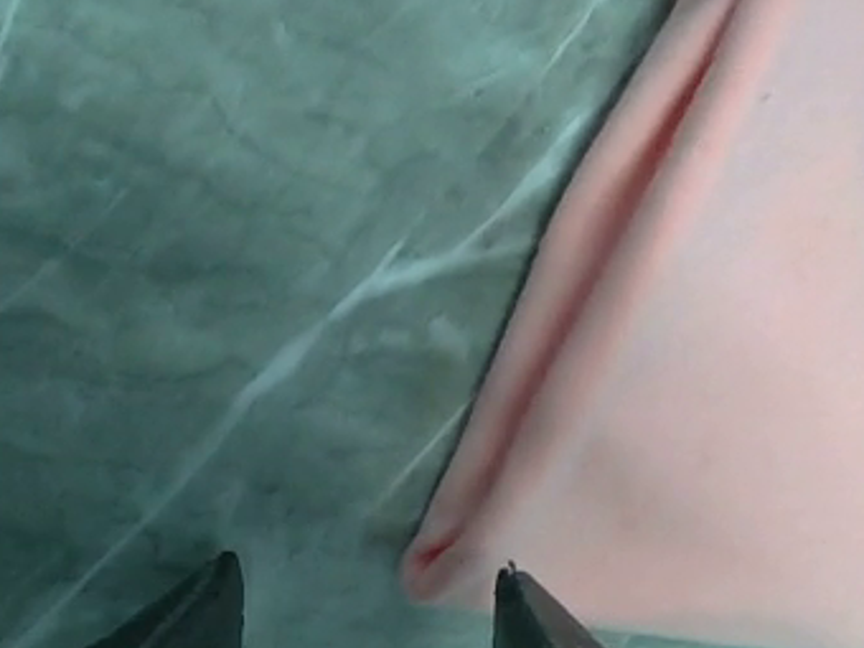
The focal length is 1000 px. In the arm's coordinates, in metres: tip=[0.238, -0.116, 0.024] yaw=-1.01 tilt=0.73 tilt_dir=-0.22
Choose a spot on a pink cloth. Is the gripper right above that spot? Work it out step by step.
Pink cloth: pixel (862, 346)
Spot straight below the gripper: (323, 551)
Error right in the picture: about 0.109 m
Error up in the picture: about 0.024 m
Picture right, in the arm's axes = (cos(yaw), sin(yaw)) = (cos(-1.01), sin(-1.01)) = (0.532, -0.847)
Picture up, in the arm's axes = (-sin(yaw), cos(yaw)) = (0.847, 0.532)
Move = error right * picture right + error up * picture up = 0.109 * (0.532, -0.847) + 0.024 * (0.847, 0.532) = (0.078, -0.080) m
Target = tip + move = (0.238, -0.116) + (0.078, -0.080) = (0.316, -0.196) m
Distance to move = sqrt(0.078^2 + (-0.080)^2) = 0.112 m
Lined up (within 0.02 m)? 0.112 >= 0.02, so no
